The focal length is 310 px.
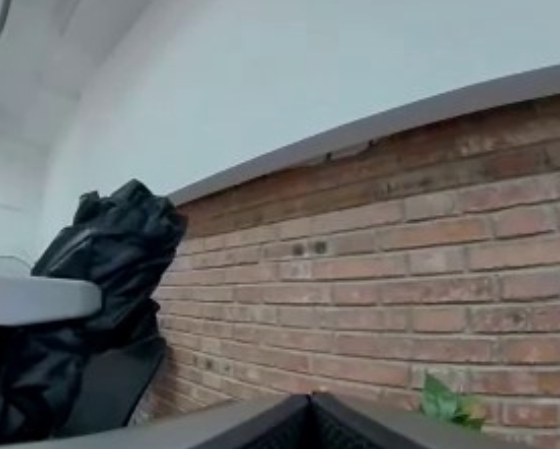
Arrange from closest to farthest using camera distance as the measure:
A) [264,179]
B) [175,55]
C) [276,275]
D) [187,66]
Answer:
[276,275] → [264,179] → [187,66] → [175,55]

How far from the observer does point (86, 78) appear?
266.8 centimetres

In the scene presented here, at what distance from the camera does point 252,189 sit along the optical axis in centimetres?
94.5

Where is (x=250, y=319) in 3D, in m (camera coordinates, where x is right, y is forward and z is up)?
(-0.088, 0.860, -0.274)

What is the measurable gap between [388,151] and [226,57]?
62.9 centimetres

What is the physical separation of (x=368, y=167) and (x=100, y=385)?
4.134 feet

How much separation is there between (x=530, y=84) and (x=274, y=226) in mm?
675

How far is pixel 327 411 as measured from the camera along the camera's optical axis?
0.298 feet

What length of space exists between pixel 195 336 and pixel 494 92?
3.556 feet

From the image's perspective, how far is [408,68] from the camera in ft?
1.680

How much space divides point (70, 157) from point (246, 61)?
2.379m

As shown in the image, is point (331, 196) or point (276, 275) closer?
point (331, 196)

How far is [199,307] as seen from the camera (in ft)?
3.386

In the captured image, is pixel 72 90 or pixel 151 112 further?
pixel 72 90

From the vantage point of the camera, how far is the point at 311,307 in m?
0.728

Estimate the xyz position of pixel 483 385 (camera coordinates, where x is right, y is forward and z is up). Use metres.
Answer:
(0.366, 0.442, -0.290)

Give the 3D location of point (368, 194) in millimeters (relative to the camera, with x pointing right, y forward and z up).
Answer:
(200, 680, 71)

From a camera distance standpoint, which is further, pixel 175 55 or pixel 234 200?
pixel 175 55

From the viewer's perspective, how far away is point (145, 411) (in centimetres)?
122.1

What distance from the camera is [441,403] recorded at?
0.352 metres

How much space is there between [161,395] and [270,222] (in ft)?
2.918

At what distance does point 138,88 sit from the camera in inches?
57.79

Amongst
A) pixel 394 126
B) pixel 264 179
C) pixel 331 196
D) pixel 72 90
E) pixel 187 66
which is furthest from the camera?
pixel 72 90
